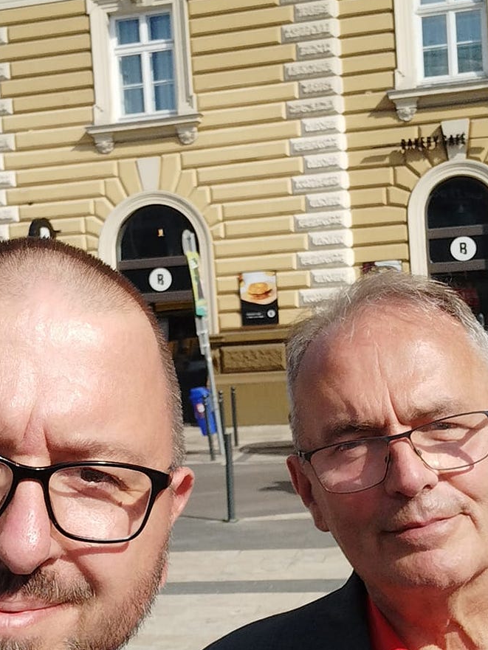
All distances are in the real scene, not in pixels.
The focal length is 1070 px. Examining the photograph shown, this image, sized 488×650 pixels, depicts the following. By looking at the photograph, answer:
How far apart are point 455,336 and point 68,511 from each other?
891mm

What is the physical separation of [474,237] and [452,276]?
2.66 ft

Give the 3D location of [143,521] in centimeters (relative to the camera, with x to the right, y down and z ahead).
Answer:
(-15, 28, 153)

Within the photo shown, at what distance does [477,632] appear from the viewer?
1968 millimetres

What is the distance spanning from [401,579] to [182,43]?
63.0 ft

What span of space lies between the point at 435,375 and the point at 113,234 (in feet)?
62.5

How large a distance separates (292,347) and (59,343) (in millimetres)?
763

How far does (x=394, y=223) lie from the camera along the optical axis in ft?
64.3

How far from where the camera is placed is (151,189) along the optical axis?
2042 centimetres

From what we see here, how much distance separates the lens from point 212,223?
20136 mm

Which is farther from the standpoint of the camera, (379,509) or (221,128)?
(221,128)

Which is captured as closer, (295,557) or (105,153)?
(295,557)

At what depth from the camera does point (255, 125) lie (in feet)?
65.4

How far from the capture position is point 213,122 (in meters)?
20.1

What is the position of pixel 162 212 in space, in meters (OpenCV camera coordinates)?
(-1.59, -2.16, 20.59)

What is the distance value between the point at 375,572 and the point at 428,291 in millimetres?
540

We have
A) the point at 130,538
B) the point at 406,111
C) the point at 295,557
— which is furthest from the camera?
the point at 406,111

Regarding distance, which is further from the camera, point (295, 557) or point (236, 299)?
point (236, 299)

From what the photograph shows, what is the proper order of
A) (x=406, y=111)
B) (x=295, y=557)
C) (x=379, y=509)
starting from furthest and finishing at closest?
(x=406, y=111), (x=295, y=557), (x=379, y=509)

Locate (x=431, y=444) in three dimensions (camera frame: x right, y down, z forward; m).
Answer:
(0.34, 0.22, 1.96)

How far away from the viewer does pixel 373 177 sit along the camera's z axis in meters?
19.6

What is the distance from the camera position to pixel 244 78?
19937 millimetres

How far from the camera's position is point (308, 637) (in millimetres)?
2020
